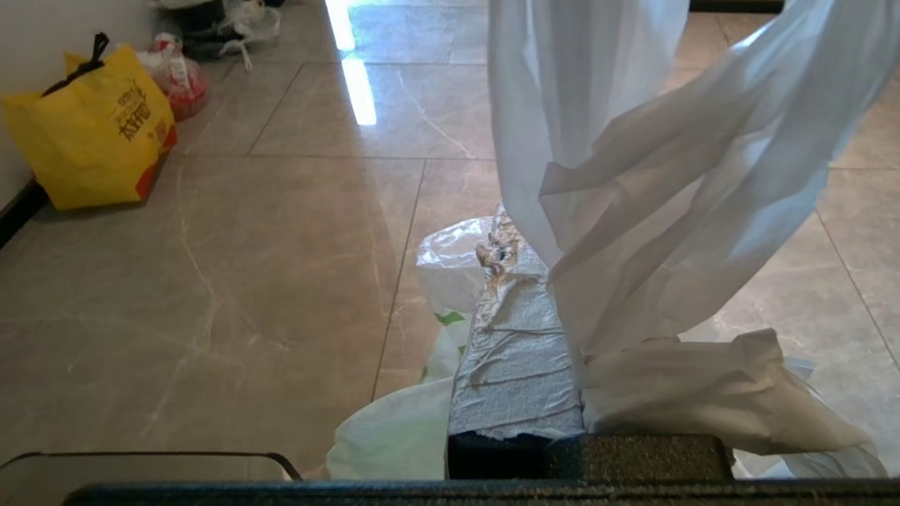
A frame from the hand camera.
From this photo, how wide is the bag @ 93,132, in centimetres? 28.8
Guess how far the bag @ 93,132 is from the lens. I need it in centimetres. 96.5
